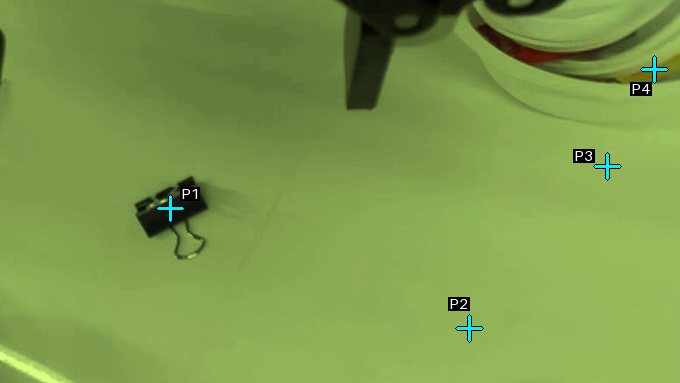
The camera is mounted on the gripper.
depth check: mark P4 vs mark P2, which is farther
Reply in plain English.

Checking mark P4 against mark P2, the farther from the camera turns out to be mark P4.

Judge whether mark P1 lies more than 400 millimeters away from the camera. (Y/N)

N

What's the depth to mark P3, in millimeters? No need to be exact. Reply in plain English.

The distance from the camera to mark P3 comes out to 306 millimeters.

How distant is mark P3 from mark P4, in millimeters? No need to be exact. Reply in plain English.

Measured point to point, mark P4 and mark P3 are 57 millimeters apart.

